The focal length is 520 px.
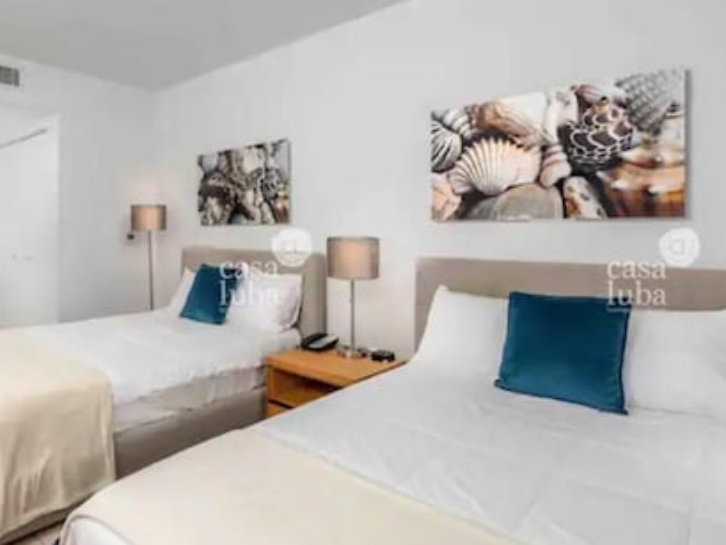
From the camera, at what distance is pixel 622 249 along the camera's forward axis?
2282 mm

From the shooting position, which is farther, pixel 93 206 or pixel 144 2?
pixel 93 206

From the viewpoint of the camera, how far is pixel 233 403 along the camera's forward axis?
2.54 meters

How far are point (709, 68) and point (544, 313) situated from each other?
1.05 meters

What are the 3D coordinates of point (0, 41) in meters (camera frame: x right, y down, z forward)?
(-2.29, -1.47, 2.99)

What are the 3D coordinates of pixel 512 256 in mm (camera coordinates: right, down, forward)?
(669, -73, 2551)

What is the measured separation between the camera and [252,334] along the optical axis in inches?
114

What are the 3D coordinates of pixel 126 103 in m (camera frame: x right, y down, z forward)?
(-1.97, -1.41, 4.09)

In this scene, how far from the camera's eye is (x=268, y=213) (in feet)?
11.3

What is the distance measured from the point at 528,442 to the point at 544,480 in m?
0.22

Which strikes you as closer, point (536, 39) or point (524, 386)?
point (524, 386)

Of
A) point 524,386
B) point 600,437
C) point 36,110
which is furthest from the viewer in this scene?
point 36,110

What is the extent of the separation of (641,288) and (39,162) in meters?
4.27

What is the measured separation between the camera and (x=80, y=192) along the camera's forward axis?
3.83 meters

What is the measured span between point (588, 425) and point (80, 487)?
1840 mm

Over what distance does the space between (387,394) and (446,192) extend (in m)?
1.19

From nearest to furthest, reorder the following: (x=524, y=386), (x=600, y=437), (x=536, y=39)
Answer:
(x=600, y=437) < (x=524, y=386) < (x=536, y=39)

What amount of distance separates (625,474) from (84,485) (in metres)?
1.85

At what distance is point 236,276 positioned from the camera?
323 centimetres

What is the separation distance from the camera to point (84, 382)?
194 cm

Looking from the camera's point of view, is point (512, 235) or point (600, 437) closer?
point (600, 437)

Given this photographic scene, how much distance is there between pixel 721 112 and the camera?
2092 millimetres

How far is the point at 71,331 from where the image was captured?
2.76 meters
